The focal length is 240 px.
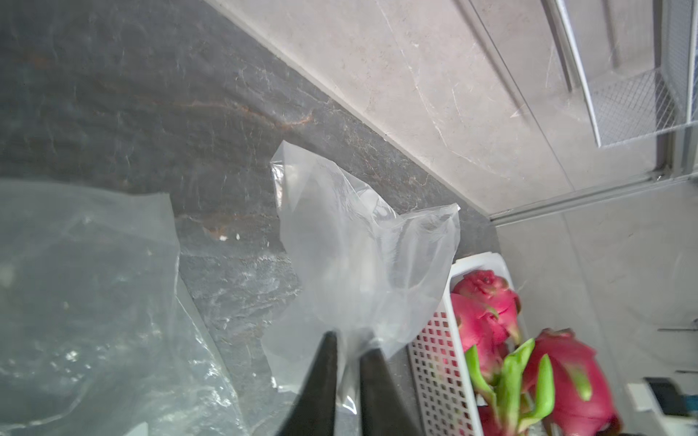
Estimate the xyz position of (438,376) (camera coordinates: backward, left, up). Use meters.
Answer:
(-0.317, -0.118, -0.206)

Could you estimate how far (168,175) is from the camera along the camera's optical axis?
9.08 inches

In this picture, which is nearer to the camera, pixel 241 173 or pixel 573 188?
pixel 241 173

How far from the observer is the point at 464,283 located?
0.389 m

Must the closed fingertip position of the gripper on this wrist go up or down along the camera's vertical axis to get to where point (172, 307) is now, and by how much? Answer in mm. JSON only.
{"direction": "down", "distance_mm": 28}

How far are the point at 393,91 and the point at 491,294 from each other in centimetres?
36.6

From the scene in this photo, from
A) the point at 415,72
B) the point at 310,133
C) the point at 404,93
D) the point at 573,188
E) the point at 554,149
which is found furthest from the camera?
the point at 573,188

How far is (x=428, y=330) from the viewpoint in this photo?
332 millimetres

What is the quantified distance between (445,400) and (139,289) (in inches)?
13.90

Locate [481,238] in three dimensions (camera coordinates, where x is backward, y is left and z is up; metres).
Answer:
(-0.726, -0.398, -0.084)

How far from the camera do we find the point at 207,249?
0.235m

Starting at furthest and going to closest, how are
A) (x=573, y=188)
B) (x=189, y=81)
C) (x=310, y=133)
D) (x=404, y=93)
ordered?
1. (x=573, y=188)
2. (x=404, y=93)
3. (x=310, y=133)
4. (x=189, y=81)

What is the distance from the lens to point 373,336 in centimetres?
8.6

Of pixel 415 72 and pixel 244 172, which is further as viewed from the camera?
pixel 415 72

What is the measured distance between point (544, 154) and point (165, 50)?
29.44 inches

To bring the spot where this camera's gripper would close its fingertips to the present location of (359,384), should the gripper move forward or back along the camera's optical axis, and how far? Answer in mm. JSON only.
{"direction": "back", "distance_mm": 20}

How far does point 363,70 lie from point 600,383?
549 mm

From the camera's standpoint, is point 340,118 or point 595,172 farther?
point 595,172

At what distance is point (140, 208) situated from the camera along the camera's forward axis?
209mm

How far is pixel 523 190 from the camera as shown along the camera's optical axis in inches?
28.53

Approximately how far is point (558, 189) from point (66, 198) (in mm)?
988

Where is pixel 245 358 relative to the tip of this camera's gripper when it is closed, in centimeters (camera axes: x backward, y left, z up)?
(-13.6, 9.8, -8.3)

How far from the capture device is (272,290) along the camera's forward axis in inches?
10.47

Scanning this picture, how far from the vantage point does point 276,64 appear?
36.3 cm

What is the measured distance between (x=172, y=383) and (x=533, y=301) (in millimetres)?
940

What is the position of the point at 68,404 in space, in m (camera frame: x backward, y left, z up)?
(-0.158, 0.181, -0.119)

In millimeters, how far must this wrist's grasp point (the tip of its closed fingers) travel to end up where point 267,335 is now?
187
